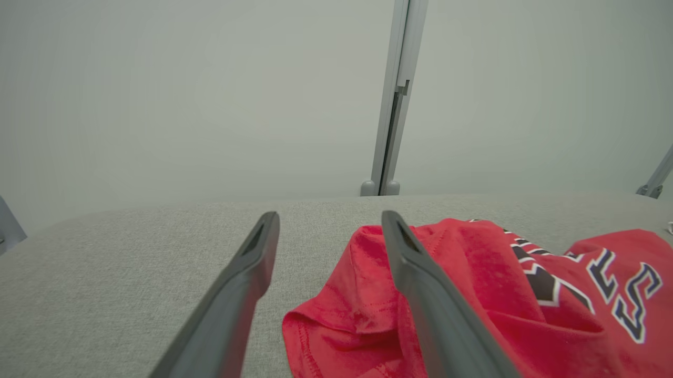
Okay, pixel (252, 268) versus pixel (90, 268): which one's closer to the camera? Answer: pixel (252, 268)
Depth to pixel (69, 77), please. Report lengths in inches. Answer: 19.7
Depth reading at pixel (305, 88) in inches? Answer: 23.1
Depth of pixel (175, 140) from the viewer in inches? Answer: 23.8
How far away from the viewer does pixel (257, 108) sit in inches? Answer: 23.4
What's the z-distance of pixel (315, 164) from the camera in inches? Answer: 27.1
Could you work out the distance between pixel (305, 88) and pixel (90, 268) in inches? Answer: 19.9
